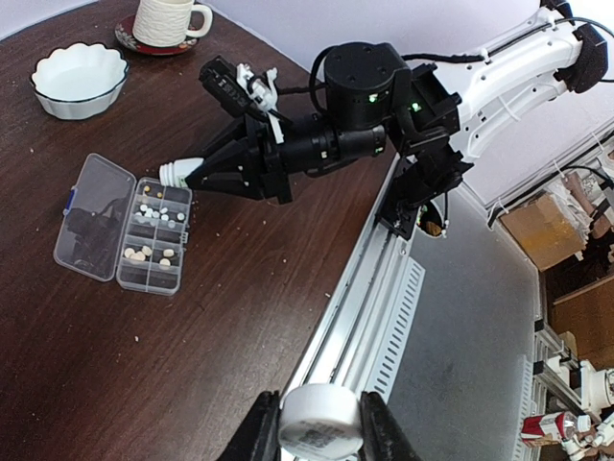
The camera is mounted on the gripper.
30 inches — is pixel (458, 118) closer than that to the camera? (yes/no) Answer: yes
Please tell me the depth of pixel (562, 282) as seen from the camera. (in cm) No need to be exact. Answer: 270 centimetres
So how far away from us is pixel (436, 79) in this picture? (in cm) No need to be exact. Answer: 29 centimetres
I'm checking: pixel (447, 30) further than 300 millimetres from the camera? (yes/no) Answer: yes
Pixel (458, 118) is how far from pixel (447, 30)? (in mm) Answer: 373 millimetres
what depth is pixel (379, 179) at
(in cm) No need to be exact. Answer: 56 centimetres
